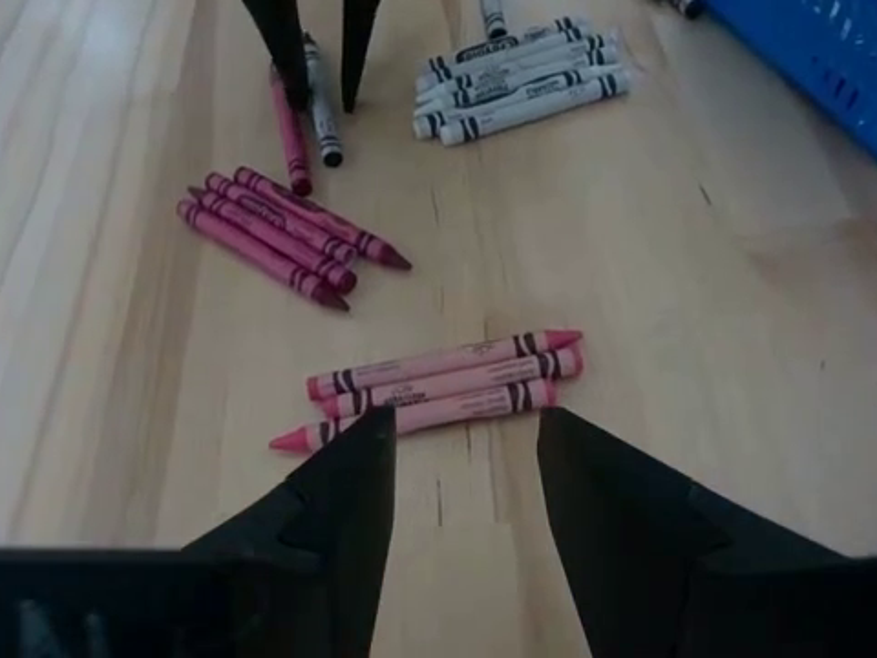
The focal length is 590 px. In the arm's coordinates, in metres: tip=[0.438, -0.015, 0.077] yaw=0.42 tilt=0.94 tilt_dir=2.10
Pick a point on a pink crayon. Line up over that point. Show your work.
Pink crayon: at (360, 377)
Going straight down, the gripper lands at: (493, 541)
Error right in the picture: about -0.039 m
Error up in the picture: about 0.052 m
Picture right, in the arm's axes = (cos(yaw), sin(yaw)) = (cos(0.42), sin(0.42)) = (0.913, 0.408)
Picture up, in the arm's axes = (-sin(yaw), cos(yaw)) = (-0.408, 0.913)
Move = error right * picture right + error up * picture up = -0.039 * (0.913, 0.408) + 0.052 * (-0.408, 0.913) = (-0.057, 0.032) m
New position = tip + move = (0.438, -0.015) + (-0.057, 0.032) = (0.381, 0.017) m
Length of the move = sqrt((-0.057)^2 + 0.032^2) = 0.065 m
Lined up before the move (within 0.02 m)? 0.065 >= 0.02, so no
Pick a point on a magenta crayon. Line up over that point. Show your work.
Magenta crayon: at (331, 222)
Going straight down, the gripper lands at: (493, 541)
Error right in the picture: about -0.054 m
Error up in the picture: about 0.118 m
Picture right, in the arm's axes = (cos(yaw), sin(yaw)) = (cos(0.42), sin(0.42)) = (0.913, 0.408)
Picture up, in the arm's axes = (-sin(yaw), cos(yaw)) = (-0.408, 0.913)
Move = error right * picture right + error up * picture up = -0.054 * (0.913, 0.408) + 0.118 * (-0.408, 0.913) = (-0.097, 0.086) m
New position = tip + move = (0.438, -0.015) + (-0.097, 0.086) = (0.341, 0.071) m
Length of the move = sqrt((-0.097)^2 + 0.086^2) = 0.130 m
Lined up before the move (within 0.02 m)? 0.130 >= 0.02, so no
